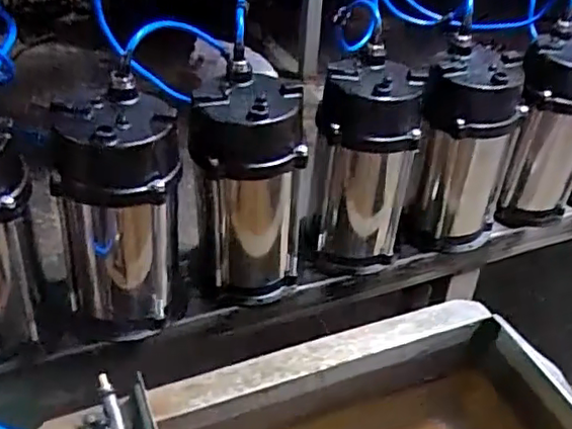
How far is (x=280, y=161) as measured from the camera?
2.114 feet

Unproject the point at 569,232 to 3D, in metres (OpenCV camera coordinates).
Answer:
(0.432, 0.027, 0.956)

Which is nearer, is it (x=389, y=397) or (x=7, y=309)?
(x=7, y=309)

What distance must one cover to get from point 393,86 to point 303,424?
0.397m

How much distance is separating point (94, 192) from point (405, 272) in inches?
17.23

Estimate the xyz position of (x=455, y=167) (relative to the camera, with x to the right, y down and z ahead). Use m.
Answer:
(0.210, -0.058, 0.784)

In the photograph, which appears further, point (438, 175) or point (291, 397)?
point (438, 175)

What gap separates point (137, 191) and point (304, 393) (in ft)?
0.958

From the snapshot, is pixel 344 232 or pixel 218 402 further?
pixel 344 232

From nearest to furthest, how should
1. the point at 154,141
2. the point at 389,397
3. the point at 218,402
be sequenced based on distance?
the point at 154,141, the point at 218,402, the point at 389,397

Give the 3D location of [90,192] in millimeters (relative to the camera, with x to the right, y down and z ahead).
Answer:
(-179, -20, 593)

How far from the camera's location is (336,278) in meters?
0.813

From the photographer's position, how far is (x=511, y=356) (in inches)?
28.71

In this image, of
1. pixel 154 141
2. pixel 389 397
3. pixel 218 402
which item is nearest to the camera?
pixel 154 141

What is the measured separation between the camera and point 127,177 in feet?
1.945

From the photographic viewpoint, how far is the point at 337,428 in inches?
29.64

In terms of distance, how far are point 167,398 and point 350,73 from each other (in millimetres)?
396

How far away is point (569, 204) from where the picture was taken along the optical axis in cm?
93.0

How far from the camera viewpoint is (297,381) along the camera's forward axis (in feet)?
2.279

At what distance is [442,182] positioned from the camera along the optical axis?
2.622ft

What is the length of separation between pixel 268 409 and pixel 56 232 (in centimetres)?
36.7

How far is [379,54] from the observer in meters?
0.739

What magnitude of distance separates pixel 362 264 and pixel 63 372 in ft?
1.232
